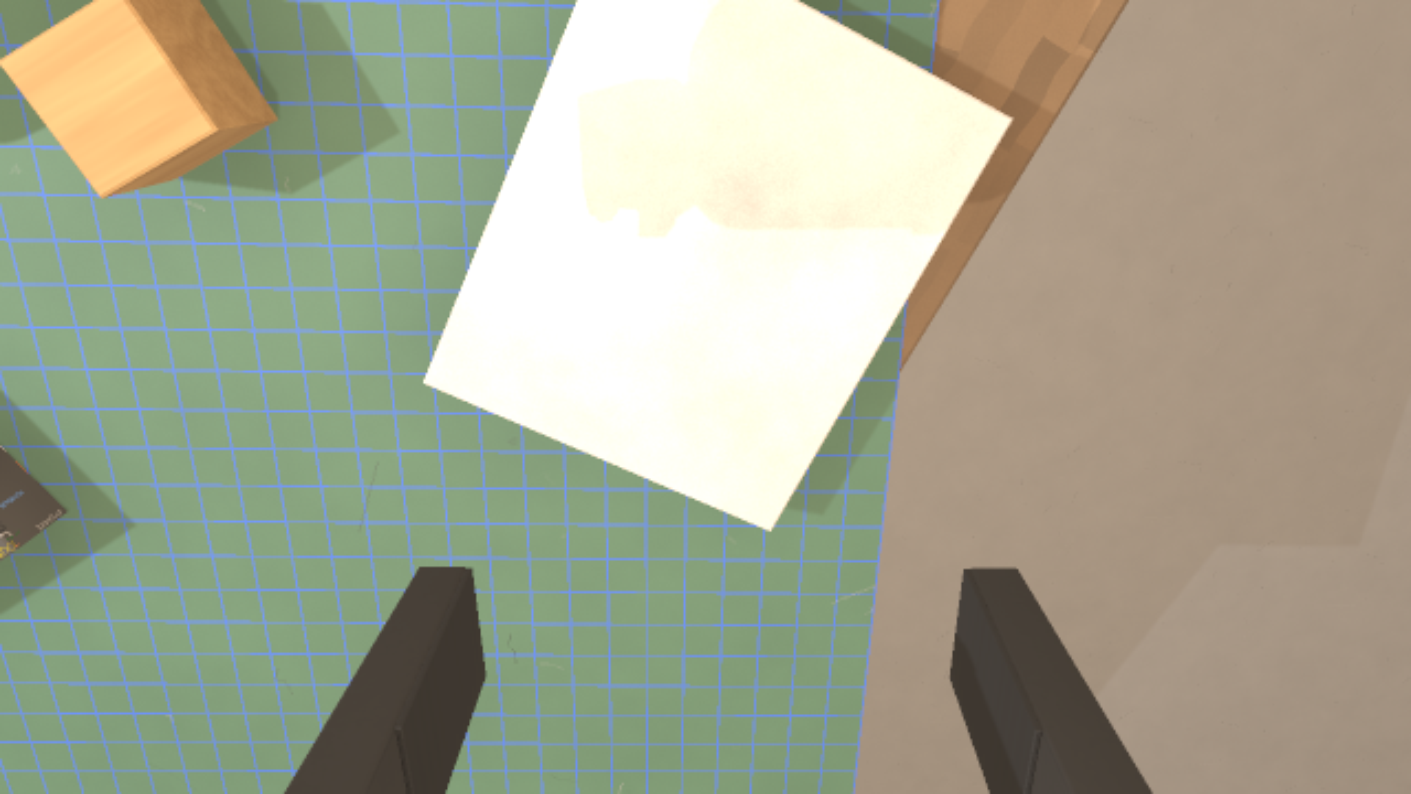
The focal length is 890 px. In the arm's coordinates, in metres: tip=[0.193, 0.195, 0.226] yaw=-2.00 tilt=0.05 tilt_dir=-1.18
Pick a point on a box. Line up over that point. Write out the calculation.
Box: at (708, 239)
Where the gripper would land: (699, 293)
Gap right in the image ≈ 0.003 m
Gap up in the image ≈ 0.018 m
Image right, in the arm's axes = (cos(yaw), sin(yaw)) = (cos(-2.00), sin(-2.00)) = (-0.416, -0.909)
Image up, in the arm's axes = (-sin(yaw), cos(yaw)) = (0.909, -0.416)
Move = gap right × image right + gap up × image up = 0.003 × (-0.416, -0.909) + 0.018 × (0.909, -0.416) = (0.015, -0.010) m
Goal = tip + move = (0.193, 0.195) + (0.015, -0.010) = (0.208, 0.185) m
Distance to move = √(0.015² + (-0.010)²) = 0.018 m
Lined up before moving (within 0.02 m)? 0.018 < 0.02, so yes
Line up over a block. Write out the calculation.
Block: at (137, 91)
Where the gripper would land: (699, 293)
Gap right in the image ≈ -0.152 m
Gap up in the image ≈ 0.063 m
Image right, in the arm's axes = (cos(yaw), sin(yaw)) = (cos(-2.00), sin(-2.00)) = (-0.416, -0.909)
Image up, in the arm's axes = (-sin(yaw), cos(yaw)) = (0.909, -0.416)
Move = gap right × image right + gap up × image up = -0.152 × (-0.416, -0.909) + 0.063 × (0.909, -0.416) = (0.120, 0.112) m
Goal = tip + move = (0.193, 0.195) + (0.120, 0.112) = (0.313, 0.307) m
Distance to move = √(0.120² + 0.112²) = 0.164 m
Lined up before moving (within 0.02 m)? 0.164 ≥ 0.02, so no
